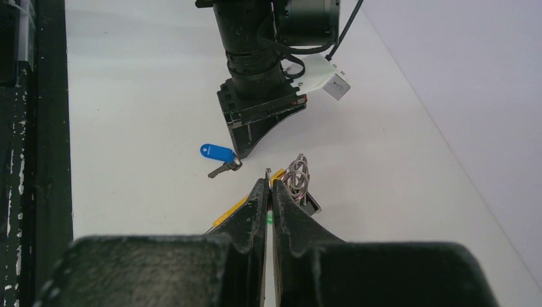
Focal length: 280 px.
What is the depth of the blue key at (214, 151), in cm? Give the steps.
True span ≈ 5.0 cm
Endpoints: (200, 148), (235, 157)
Apparent span = √((235 − 200)² + (157 − 148)²) = 36 px
Distance = focal length × true span / apparent span = 280 × 5.0 / 36 = 38.9 cm
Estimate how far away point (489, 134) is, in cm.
54.5
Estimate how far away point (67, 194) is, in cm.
30.2
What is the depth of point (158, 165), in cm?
34.9
